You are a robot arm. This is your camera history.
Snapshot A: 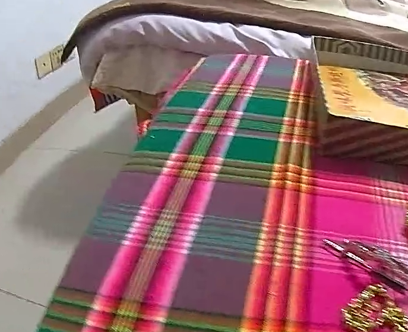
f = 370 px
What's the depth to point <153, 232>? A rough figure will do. 21 centimetres
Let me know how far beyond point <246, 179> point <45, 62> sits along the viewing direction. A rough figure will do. 117 centimetres
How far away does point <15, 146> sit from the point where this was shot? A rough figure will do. 133 centimetres
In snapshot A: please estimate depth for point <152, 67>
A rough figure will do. 77 centimetres
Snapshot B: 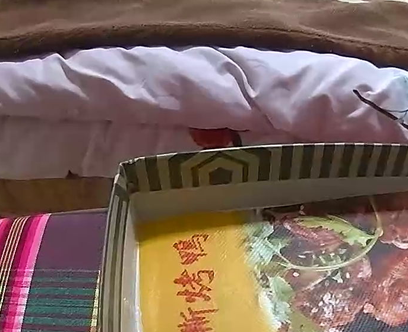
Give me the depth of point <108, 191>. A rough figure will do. 49 centimetres
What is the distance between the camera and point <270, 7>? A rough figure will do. 54 centimetres
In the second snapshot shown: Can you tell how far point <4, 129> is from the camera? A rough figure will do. 44 centimetres
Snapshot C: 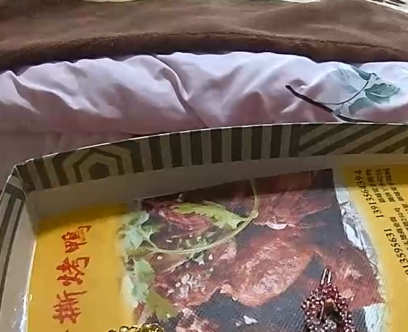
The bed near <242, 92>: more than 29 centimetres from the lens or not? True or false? true
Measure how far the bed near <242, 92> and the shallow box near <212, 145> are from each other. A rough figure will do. 24 centimetres
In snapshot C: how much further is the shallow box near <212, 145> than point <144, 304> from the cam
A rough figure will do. 4 centimetres
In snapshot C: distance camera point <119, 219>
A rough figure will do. 18 centimetres
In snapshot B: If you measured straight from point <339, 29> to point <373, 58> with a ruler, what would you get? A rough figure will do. 9 centimetres
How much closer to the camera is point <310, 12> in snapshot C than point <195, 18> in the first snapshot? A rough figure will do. 16 centimetres
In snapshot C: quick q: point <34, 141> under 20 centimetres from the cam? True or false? false
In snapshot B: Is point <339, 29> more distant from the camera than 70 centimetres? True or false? false
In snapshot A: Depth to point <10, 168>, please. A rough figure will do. 128 centimetres
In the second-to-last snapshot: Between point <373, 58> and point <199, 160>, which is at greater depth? point <373, 58>
